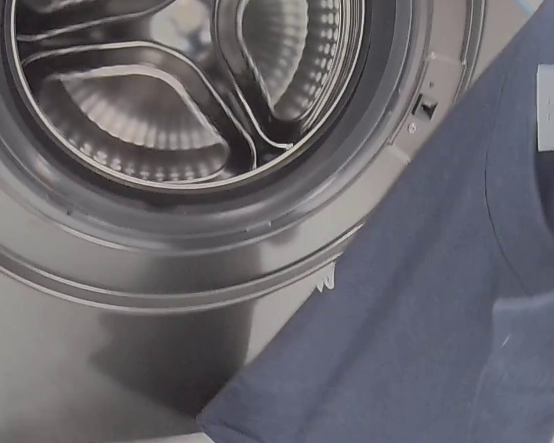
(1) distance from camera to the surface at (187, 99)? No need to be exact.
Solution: 512 millimeters
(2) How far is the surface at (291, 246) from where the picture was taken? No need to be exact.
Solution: 328 millimeters
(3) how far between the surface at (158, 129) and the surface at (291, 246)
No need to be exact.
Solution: 312 millimeters
